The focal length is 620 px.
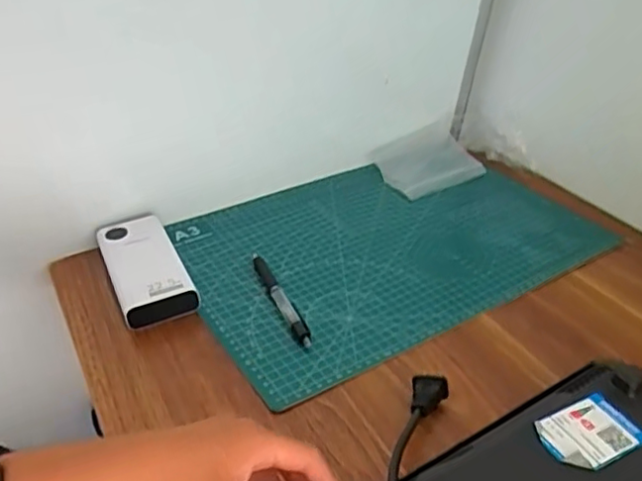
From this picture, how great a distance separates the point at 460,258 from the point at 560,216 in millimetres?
167

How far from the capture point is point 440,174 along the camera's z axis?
2.632 feet

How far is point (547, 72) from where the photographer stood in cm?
81.1

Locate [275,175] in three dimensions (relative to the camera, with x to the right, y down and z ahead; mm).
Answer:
(-55, -79, 763)

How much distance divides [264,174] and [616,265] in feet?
1.328

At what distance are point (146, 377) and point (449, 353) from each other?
25.7 centimetres

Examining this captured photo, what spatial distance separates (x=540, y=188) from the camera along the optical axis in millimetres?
791

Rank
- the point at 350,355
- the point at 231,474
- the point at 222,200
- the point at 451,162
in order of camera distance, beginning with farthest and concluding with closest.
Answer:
the point at 451,162 > the point at 222,200 > the point at 350,355 > the point at 231,474

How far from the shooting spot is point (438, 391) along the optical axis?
48.0 cm

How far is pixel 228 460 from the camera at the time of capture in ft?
1.093

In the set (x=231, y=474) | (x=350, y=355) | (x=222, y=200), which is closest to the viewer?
(x=231, y=474)

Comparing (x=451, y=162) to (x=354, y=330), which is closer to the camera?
(x=354, y=330)

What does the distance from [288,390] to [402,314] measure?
0.140 meters

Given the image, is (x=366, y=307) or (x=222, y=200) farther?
(x=222, y=200)

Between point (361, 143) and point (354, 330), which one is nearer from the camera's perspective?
point (354, 330)

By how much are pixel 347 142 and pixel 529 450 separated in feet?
1.580

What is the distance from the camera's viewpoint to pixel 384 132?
0.815 m

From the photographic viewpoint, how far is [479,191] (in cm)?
77.2

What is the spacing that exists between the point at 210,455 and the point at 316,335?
235 mm

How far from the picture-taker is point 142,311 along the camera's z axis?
1.823 ft

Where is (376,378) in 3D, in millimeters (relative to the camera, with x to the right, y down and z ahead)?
(47, 116, 525)

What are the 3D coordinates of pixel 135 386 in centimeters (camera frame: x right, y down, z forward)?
(-15.1, 11.9, 50.7)

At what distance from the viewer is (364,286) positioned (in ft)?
2.018
